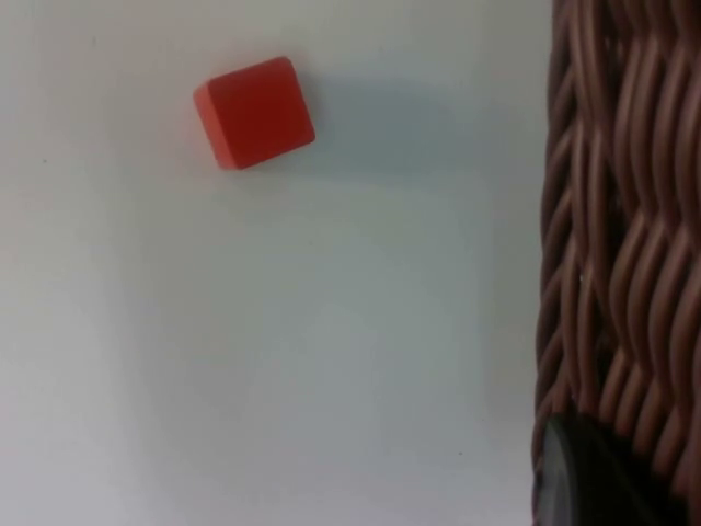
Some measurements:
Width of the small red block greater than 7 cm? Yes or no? No
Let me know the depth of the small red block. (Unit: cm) Around 21.8 cm
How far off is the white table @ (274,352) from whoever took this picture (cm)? Around 26.2 cm
